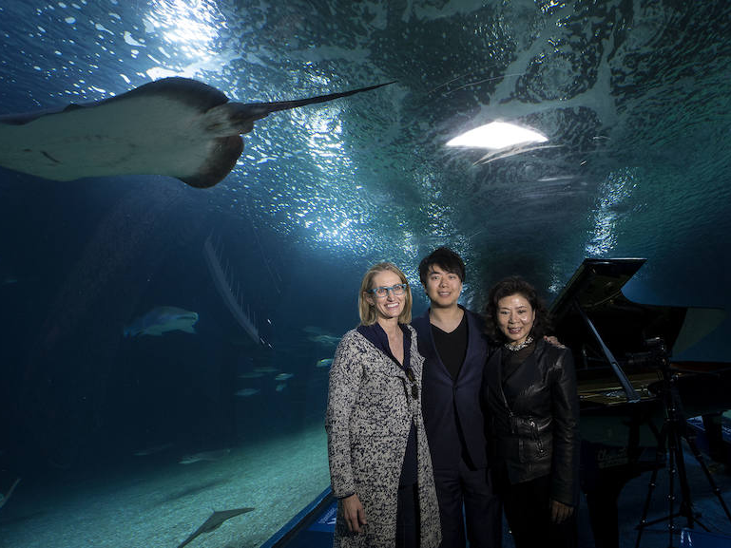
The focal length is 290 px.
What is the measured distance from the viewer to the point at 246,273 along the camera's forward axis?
53.5 ft

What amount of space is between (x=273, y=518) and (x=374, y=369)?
4.92 metres

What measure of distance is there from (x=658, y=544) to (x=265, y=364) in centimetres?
1697

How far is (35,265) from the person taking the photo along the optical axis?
11.3 m

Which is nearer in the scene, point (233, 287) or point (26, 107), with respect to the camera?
point (26, 107)

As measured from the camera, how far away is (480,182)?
7.08m

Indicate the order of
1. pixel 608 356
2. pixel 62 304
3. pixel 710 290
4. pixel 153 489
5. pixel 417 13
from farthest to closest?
pixel 710 290 → pixel 62 304 → pixel 153 489 → pixel 417 13 → pixel 608 356

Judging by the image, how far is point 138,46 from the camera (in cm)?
450

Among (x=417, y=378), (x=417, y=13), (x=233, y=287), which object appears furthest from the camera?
(x=233, y=287)

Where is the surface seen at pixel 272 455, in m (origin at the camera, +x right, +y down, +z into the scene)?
(-3.08, 6.15, 9.92)

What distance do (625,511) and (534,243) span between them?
944 cm

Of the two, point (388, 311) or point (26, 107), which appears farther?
point (26, 107)

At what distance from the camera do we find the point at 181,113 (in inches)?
118

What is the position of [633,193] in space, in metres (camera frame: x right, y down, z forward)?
(7.53, -2.26, 7.46)

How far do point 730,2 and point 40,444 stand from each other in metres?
18.3

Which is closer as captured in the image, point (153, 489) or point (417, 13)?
point (417, 13)

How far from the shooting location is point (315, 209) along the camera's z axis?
9546 millimetres

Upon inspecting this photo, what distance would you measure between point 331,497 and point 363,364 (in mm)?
3047

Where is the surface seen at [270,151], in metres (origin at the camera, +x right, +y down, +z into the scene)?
(-2.18, -2.89, 6.89)

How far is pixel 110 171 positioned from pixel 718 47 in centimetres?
856

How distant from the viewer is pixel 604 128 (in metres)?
5.23

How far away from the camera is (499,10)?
345 centimetres

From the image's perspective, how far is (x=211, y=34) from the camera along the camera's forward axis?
414 centimetres
